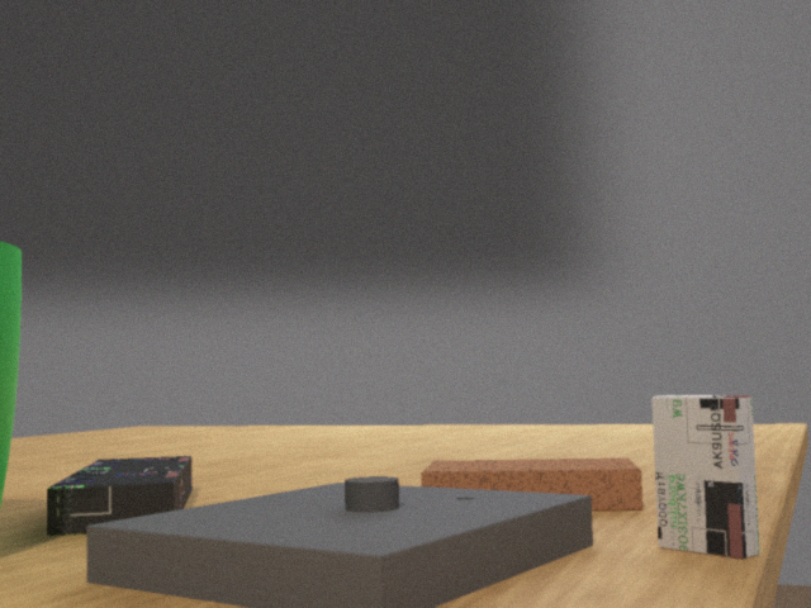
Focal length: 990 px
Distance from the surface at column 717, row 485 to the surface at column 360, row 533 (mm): 163 mm
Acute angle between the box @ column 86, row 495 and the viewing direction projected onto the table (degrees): 9 deg
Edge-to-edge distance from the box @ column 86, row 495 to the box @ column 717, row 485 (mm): 259 mm
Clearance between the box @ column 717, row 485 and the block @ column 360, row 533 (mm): 30 mm
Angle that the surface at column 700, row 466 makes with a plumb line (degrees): 0 deg
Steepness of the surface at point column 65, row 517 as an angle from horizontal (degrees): 90 deg
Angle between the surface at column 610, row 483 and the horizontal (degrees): 90 deg
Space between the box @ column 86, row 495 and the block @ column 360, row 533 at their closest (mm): 73 mm
